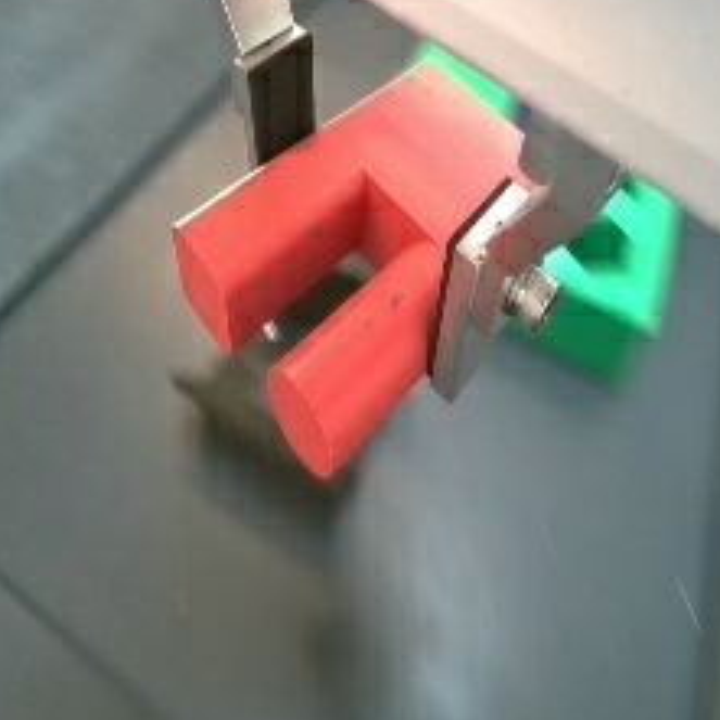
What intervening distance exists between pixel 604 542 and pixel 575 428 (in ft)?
0.20

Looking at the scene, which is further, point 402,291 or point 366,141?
point 366,141

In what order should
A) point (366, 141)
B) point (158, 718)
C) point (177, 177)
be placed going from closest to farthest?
point (366, 141) → point (158, 718) → point (177, 177)

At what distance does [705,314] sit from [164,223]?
445mm

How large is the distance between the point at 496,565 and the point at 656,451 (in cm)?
13.1

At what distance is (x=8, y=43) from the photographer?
0.41 m

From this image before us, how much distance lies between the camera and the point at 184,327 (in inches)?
15.01

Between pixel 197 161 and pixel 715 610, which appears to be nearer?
pixel 715 610

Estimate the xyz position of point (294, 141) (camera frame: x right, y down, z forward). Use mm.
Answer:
(-20, -51, 157)

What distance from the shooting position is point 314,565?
0.983ft

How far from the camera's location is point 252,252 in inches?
5.22

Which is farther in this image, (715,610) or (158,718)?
(715,610)

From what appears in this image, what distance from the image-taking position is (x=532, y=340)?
38.7cm

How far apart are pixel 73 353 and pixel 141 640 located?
0.18 metres

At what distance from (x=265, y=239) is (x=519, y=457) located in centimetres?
25.2

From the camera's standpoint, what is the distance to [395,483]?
12.87 inches

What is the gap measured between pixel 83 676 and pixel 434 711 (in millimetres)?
183

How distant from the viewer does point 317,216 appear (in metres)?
0.14

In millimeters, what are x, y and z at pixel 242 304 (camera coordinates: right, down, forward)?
(-31, -11, 134)

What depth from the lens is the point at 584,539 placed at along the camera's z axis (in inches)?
12.34

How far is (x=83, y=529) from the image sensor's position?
304mm

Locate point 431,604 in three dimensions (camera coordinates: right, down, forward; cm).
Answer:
(4.1, 10.5, 29.1)

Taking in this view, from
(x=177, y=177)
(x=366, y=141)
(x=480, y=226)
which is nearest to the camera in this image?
(x=480, y=226)
